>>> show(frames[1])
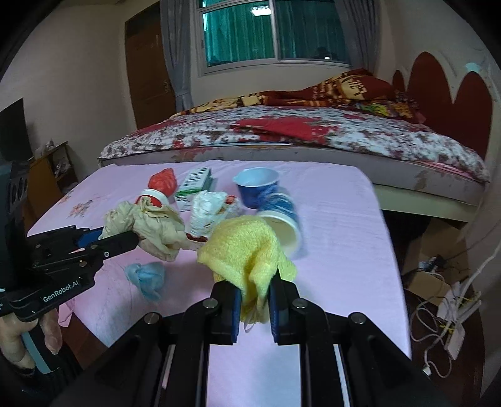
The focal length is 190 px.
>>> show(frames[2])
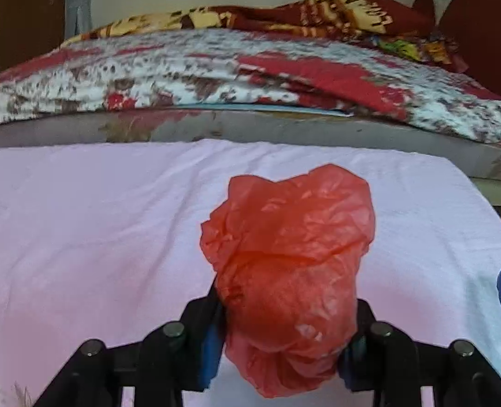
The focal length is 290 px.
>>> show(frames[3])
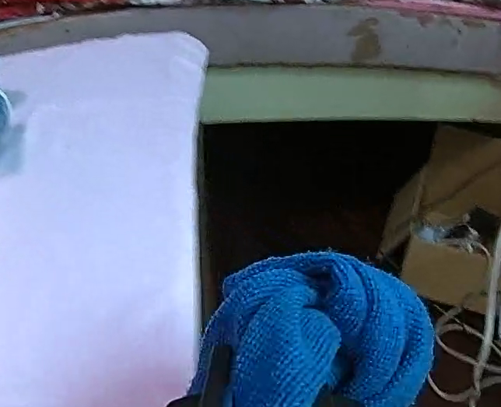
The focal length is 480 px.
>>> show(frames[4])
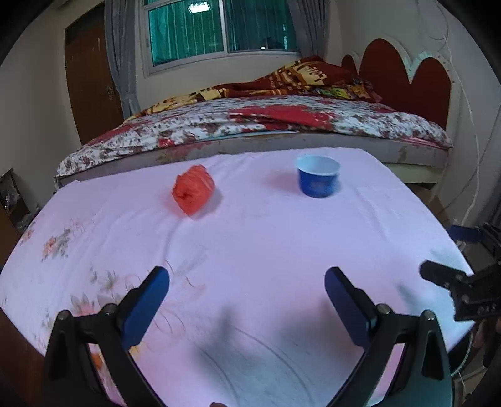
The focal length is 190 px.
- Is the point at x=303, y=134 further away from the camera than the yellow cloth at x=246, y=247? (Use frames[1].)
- Yes
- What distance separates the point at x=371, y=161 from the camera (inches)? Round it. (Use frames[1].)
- About 19in
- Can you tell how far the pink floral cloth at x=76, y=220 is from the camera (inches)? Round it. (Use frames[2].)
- About 11in
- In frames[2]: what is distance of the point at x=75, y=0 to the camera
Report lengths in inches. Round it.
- About 47in
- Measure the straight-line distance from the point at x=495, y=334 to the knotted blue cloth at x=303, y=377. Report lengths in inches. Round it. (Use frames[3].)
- About 31in
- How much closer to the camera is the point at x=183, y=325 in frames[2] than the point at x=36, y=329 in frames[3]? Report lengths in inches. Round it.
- 5in
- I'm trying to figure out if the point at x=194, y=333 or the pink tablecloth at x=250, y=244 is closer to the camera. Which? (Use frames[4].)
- The point at x=194, y=333
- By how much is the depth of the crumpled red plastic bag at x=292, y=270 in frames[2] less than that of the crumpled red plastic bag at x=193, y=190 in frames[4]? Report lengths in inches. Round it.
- 8in
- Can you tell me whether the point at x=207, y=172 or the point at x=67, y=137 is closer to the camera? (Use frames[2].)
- The point at x=207, y=172
